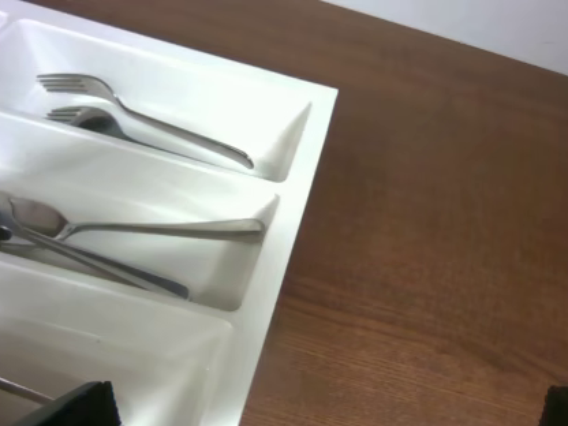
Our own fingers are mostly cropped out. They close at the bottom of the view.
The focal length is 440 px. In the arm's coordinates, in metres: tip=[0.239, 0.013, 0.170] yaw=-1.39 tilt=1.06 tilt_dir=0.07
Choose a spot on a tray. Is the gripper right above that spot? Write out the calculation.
Tray: at (21, 313)
Where the gripper would land: below the image
Offset right in the image ≈ -0.158 m
Offset up in the image ≈ 0.095 m
Image right, in the arm's axes = (cos(yaw), sin(yaw)) = (cos(-1.39), sin(-1.39)) = (0.180, -0.984)
Image up, in the arm's axes = (-sin(yaw), cos(yaw)) = (0.984, 0.180)
Move = offset right × image right + offset up × image up = -0.158 × (0.180, -0.984) + 0.095 × (0.984, 0.180) = (0.065, 0.173) m
New position = tip + move = (0.239, 0.013) + (0.065, 0.173) = (0.304, 0.186) m
Length of the move = √(0.065² + 0.173²) = 0.185 m
Lined up (within 0.02 m)? 0.185 ≥ 0.02, so no
